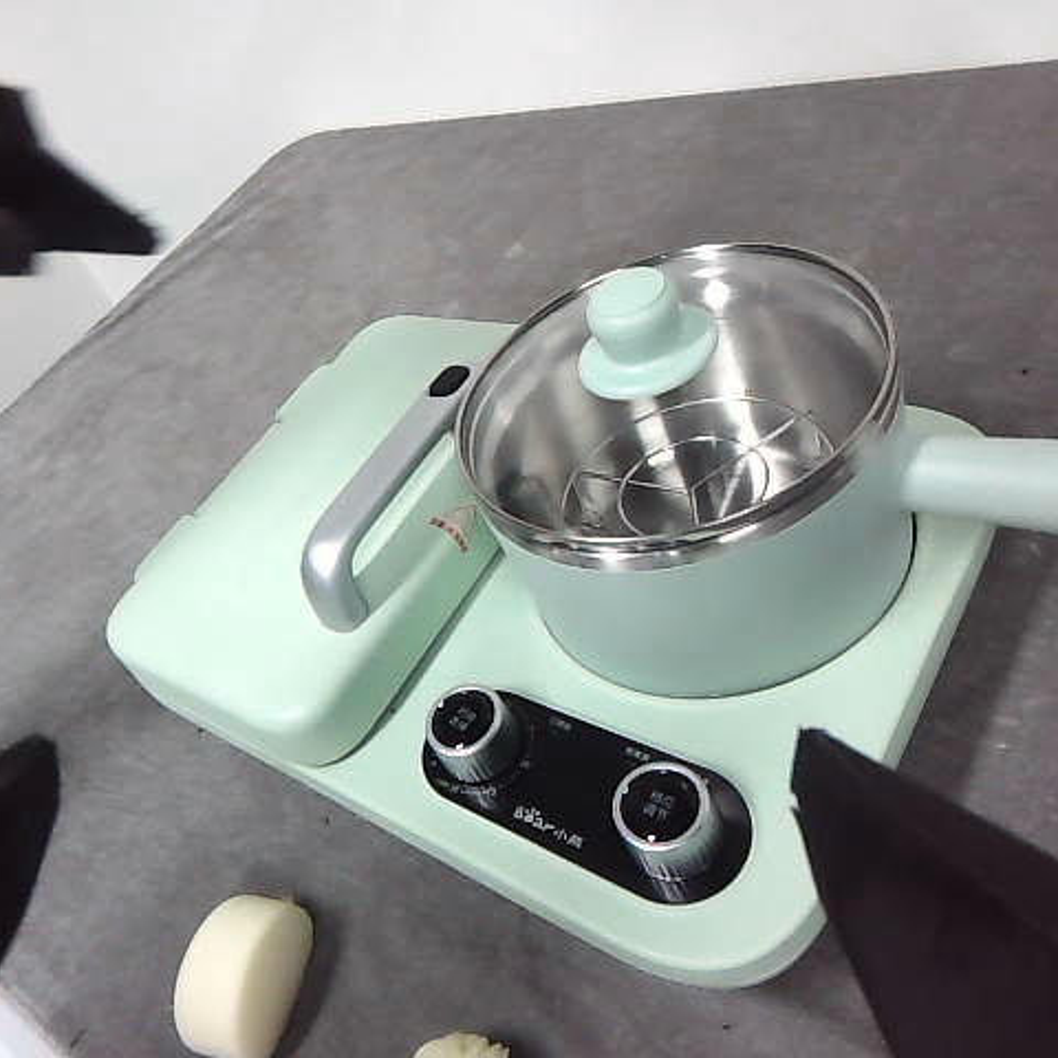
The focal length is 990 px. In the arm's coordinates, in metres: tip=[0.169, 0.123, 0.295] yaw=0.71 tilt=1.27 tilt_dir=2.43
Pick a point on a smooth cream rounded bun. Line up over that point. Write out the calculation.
Smooth cream rounded bun: at (245, 957)
Where the gripper would land: below the image
Error right in the image ≈ -0.182 m
Error up in the image ≈ 0.115 m
Image right, in the arm's axes = (cos(yaw), sin(yaw)) = (cos(0.71), sin(0.71)) = (0.758, 0.652)
Image up, in the arm's axes = (-sin(yaw), cos(yaw)) = (-0.652, 0.758)
Move = error right * image right + error up * image up = -0.182 * (0.758, 0.652) + 0.115 * (-0.652, 0.758) = (-0.213, -0.031) m
New position = tip + move = (0.169, 0.123) + (-0.213, -0.031) = (-0.044, 0.092) m
Length of the move = sqrt((-0.213)^2 + (-0.031)^2) = 0.215 m
Lined up before moving (within 0.02 m)? 0.215 >= 0.02, so no
